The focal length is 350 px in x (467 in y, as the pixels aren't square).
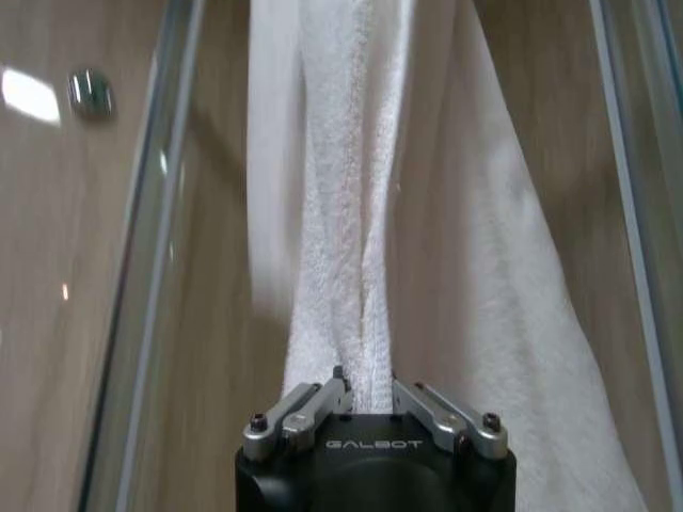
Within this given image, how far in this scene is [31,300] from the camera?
434 millimetres

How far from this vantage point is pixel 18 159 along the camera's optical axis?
1.475ft

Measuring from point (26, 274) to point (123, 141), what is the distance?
0.585ft

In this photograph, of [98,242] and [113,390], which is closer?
[113,390]

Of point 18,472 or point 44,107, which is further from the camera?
point 44,107

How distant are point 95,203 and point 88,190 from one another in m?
0.016

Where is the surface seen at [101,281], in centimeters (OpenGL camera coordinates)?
(-33.2, -2.0, -46.6)

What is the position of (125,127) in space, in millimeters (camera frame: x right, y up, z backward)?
(-324, 147, -504)

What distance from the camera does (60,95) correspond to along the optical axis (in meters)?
0.476

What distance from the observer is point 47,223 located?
1.479ft

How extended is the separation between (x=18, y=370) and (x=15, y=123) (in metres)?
0.242

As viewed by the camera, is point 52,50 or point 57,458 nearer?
point 57,458

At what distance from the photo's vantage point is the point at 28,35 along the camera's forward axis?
1.570 feet

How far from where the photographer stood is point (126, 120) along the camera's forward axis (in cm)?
50.6

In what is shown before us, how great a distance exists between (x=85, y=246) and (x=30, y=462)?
20.3cm

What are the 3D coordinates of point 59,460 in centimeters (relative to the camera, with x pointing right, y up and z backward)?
(-35.1, -18.3, -41.8)

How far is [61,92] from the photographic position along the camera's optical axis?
477 millimetres

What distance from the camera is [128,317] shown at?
0.427 metres

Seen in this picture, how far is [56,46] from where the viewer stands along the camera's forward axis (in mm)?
488

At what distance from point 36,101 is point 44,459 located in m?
0.349

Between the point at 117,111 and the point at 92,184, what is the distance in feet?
0.297
